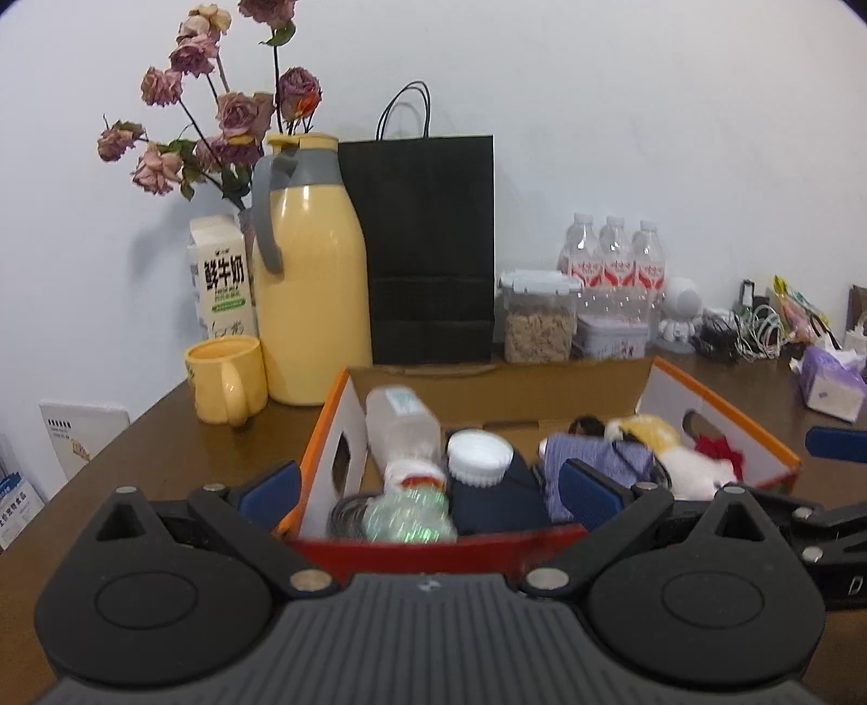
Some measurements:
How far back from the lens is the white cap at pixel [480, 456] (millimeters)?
242 mm
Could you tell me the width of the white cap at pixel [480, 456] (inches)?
1.6 in
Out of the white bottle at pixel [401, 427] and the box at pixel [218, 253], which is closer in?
The white bottle
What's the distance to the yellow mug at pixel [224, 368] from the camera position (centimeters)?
38.1 cm
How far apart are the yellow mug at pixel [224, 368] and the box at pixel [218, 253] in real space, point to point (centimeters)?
19.6 cm
